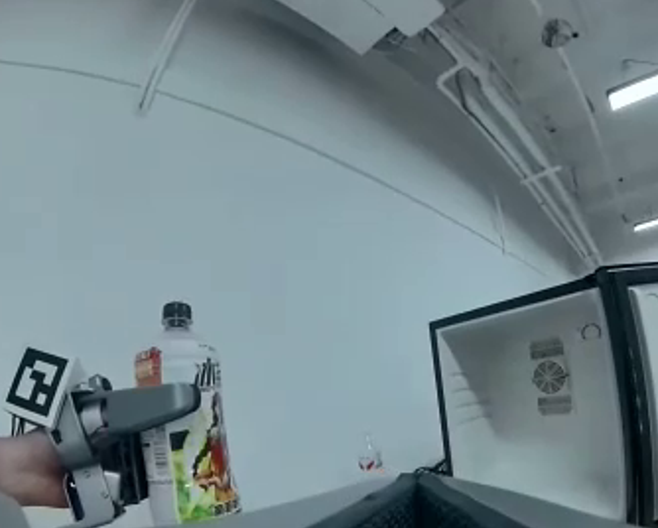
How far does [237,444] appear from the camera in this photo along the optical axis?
812mm

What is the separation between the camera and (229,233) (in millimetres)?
1054

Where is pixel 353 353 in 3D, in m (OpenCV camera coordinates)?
(0.090, 0.357, 1.161)

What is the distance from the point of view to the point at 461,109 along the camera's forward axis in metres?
1.88

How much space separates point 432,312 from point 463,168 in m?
1.55

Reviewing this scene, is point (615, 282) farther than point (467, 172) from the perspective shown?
No

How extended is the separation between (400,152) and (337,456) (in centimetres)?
173.9

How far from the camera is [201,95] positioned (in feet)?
3.82

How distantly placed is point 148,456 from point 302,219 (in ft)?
3.56

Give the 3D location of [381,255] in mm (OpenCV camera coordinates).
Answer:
(249, -47, 1450)

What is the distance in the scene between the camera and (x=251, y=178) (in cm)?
117.8

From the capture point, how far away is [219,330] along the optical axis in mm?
924

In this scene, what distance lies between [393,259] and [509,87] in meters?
2.00

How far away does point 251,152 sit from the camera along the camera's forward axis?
1.22 metres

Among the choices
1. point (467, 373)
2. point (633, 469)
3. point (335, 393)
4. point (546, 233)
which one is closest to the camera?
point (633, 469)

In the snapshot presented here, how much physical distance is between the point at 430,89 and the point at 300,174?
1782mm

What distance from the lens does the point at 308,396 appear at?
3.250ft

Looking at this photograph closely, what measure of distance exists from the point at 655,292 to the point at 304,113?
5.041 ft

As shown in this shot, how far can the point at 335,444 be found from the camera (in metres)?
0.97

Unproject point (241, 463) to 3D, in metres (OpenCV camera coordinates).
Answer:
(-0.298, 0.582, 0.792)

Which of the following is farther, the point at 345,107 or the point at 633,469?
the point at 345,107

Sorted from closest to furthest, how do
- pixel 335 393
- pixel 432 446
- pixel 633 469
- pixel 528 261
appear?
pixel 633 469 → pixel 335 393 → pixel 432 446 → pixel 528 261

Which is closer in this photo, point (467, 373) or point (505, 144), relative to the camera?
point (467, 373)
